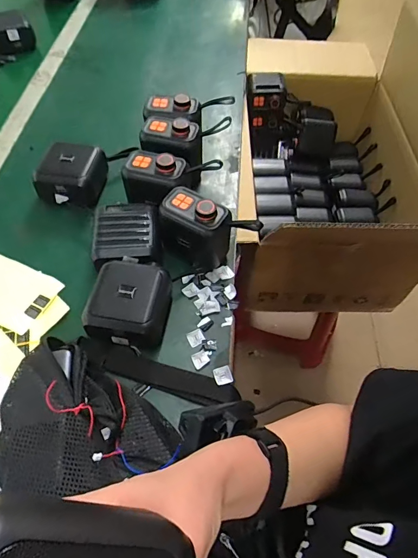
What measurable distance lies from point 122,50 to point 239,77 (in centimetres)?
28.9

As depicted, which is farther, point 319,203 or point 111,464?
point 319,203

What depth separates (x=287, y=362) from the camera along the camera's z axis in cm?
123.1

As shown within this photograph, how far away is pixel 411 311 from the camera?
129.4 cm

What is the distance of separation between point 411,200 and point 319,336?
0.510 meters

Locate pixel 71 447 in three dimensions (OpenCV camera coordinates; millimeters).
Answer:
(-127, 156, 360)

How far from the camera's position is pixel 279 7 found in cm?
119.0

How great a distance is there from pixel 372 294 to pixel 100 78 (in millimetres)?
718

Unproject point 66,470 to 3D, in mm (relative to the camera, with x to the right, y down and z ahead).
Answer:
(-129, 173, 351)

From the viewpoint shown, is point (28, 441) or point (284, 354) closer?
point (28, 441)

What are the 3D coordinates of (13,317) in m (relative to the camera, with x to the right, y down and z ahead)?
(-0.241, 0.048, 0.475)

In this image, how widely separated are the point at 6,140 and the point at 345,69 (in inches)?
30.81

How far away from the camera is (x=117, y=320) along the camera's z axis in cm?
43.0

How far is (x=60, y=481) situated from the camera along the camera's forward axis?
0.347 m

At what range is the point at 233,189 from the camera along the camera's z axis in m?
0.611

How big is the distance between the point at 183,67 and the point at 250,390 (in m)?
0.958

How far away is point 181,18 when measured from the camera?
2.943 feet

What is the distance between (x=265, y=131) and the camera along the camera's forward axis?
34.67 inches

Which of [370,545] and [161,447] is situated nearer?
[370,545]

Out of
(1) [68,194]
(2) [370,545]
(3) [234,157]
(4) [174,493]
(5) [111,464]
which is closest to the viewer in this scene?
(4) [174,493]

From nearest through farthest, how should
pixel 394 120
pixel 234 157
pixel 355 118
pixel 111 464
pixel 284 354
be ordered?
1. pixel 111 464
2. pixel 234 157
3. pixel 394 120
4. pixel 355 118
5. pixel 284 354

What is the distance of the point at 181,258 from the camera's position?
0.536m

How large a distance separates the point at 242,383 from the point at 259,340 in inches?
6.48
